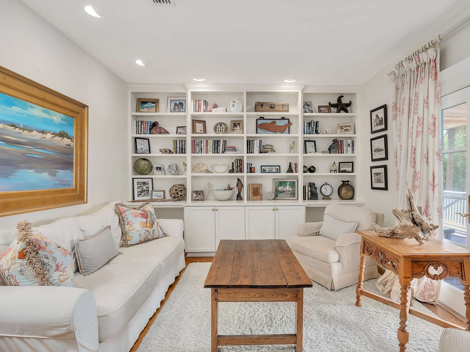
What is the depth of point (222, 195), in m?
4.047
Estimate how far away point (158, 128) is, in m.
4.027
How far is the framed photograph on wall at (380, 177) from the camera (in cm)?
346.1
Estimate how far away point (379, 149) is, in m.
3.438
